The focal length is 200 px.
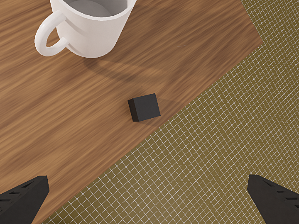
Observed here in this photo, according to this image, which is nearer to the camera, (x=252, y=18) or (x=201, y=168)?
(x=201, y=168)

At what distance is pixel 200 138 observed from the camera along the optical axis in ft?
4.04

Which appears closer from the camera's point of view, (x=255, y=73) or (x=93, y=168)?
(x=93, y=168)

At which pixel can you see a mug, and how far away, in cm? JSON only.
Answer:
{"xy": [83, 27], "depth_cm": 19.3}

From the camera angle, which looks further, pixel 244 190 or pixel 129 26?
pixel 244 190

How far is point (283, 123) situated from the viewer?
1469mm

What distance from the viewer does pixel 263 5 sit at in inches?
57.29

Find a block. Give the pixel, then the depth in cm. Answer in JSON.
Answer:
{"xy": [144, 107], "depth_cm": 27.3}

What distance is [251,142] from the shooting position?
1362mm

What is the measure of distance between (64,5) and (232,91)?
1.32 metres

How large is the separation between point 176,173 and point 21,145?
1.02 m

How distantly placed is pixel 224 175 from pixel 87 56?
123.9 centimetres

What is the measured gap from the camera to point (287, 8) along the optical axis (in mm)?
1535

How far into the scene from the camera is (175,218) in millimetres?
1154

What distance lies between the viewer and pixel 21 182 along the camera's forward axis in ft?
0.82

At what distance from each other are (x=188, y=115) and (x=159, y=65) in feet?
3.03

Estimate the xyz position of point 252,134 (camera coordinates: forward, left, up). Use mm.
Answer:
(1370, -701, -150)

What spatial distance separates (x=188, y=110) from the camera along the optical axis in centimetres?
121.4

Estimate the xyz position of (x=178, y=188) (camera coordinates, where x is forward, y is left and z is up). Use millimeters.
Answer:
(1167, -164, -441)
